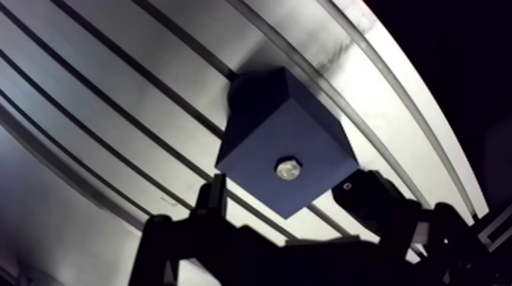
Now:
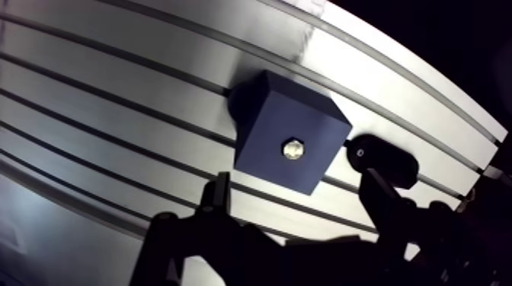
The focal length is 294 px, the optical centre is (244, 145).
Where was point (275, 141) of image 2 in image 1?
[272, 154]
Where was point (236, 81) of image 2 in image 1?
[247, 67]
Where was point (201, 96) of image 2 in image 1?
[202, 71]
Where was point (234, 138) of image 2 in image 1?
[222, 128]
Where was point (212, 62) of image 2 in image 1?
[228, 38]
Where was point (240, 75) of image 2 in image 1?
[254, 63]
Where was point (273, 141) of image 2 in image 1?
[270, 153]
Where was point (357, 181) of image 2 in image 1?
[332, 211]
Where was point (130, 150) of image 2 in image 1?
[105, 103]
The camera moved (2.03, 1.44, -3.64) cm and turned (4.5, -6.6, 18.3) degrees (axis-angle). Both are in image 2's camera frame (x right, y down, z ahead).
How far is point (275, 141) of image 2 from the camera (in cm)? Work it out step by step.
Same point in image 1: (272, 154)
Lens distortion: small
Without the rotation = (272, 154) rotated by (-4.5, 6.6, -18.3) degrees = (312, 162)
Parallax in x = 312 − 275 = 37 px
Pixels from centre = 312 − 244 = 68 px
Depth = (focal length × move right − pixels from centre × move ahead) / parallax = (294 × 2.03 − 68 × (-3.64)) / 37 = (596.82 − (-247.52)) / 37 = 844.34 / 37 = 22.8 cm
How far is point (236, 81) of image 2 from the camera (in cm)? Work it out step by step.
Same point in image 1: (247, 67)
Lens distortion: small
Without the rotation = (247, 67) rotated by (-4.5, 6.6, -18.3) degrees = (259, 88)
Parallax in x = 259 − 236 = 23 px
Pixels from centre = 259 − 244 = 15 px
Depth = (focal length × move right − pixels from centre × move ahead) / parallax = (294 × 2.03 − 15 × (-3.64)) / 23 = (596.82 − (-54.6)) / 23 = 651.42 / 23 = 28.3 cm
